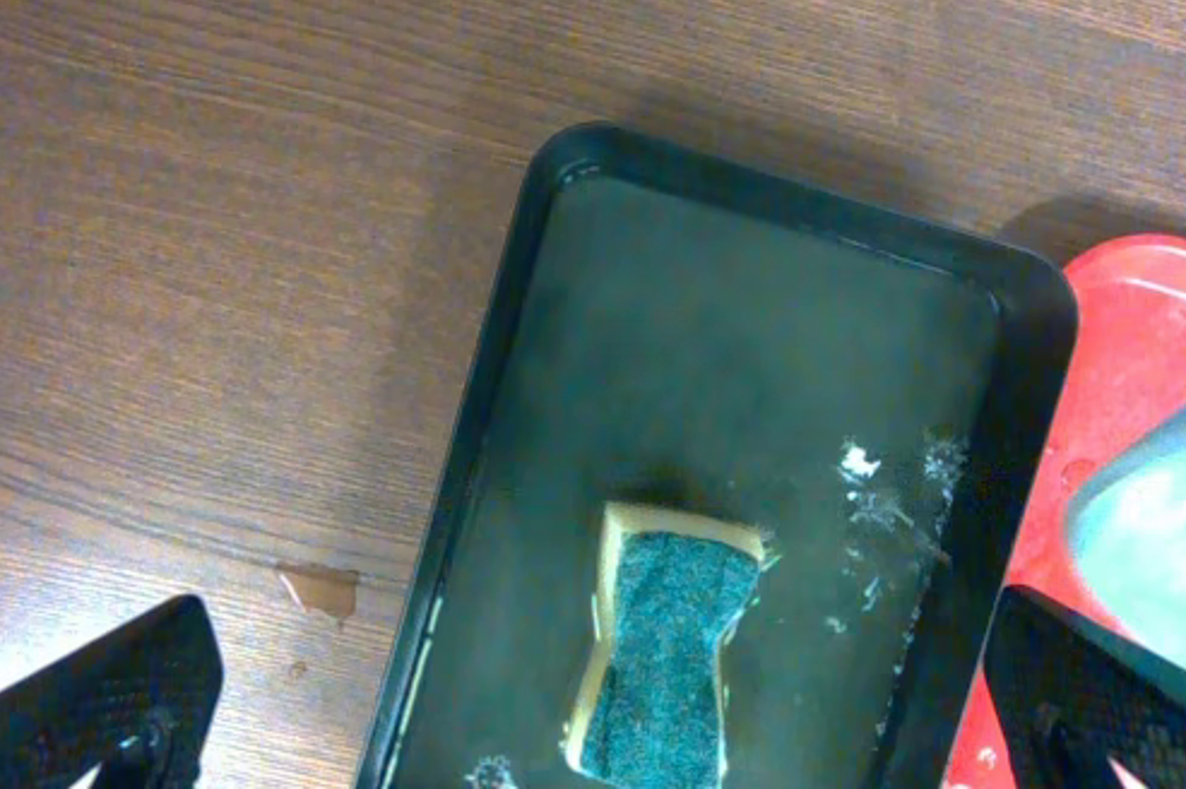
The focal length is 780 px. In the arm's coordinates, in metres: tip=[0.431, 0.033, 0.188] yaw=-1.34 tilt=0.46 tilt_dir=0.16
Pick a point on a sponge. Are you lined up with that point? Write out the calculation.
Sponge: pixel (684, 559)
Going straight down, the gripper lands at: (588, 448)
Offset right in the picture ~ 0.032 m
Offset up in the picture ~ -0.034 m
Picture right, in the arm's axes = (cos(yaw), sin(yaw)) = (cos(-1.34), sin(-1.34)) = (0.229, -0.973)
Picture up, in the arm's axes = (-sin(yaw), cos(yaw)) = (0.973, 0.229)
Move = offset right * picture right + offset up * picture up = 0.032 * (0.229, -0.973) + (-0.034) * (0.973, 0.229) = (-0.026, -0.039) m
Goal = tip + move = (0.431, 0.033) + (-0.026, -0.039) = (0.405, -0.006) m
Length of the move = sqrt((-0.026)**2 + (-0.039)**2) = 0.047 m
Lined up (within 0.02 m)? 0.047 >= 0.02, so no
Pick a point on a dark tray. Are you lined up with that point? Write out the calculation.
Dark tray: pixel (742, 328)
Going straight down, the gripper lands at: (588, 448)
Offset right in the picture ~ 0.056 m
Offset up in the picture ~ 0.045 m
Picture right, in the arm's axes = (cos(yaw), sin(yaw)) = (cos(-1.34), sin(-1.34)) = (0.229, -0.973)
Picture up, in the arm's axes = (-sin(yaw), cos(yaw)) = (0.973, 0.229)
Move = offset right * picture right + offset up * picture up = 0.056 * (0.229, -0.973) + 0.045 * (0.973, 0.229) = (0.057, -0.044) m
Goal = tip + move = (0.431, 0.033) + (0.057, -0.044) = (0.488, -0.011) m
Length of the move = sqrt(0.057**2 + (-0.044)**2) = 0.072 m
Lined up (within 0.02 m)? 0.072 >= 0.02, so no
